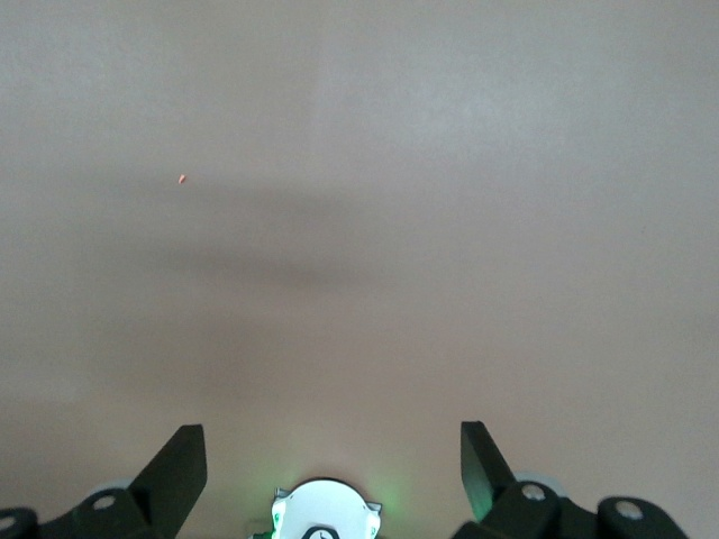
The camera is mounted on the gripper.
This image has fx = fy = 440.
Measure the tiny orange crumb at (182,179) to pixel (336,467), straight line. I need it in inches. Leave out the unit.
20.2
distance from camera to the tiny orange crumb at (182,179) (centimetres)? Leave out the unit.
59.9
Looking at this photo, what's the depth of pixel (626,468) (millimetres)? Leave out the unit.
692
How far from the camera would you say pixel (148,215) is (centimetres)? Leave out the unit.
61.6
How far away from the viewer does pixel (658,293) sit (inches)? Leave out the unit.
24.1
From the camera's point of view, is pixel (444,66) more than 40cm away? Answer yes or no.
yes
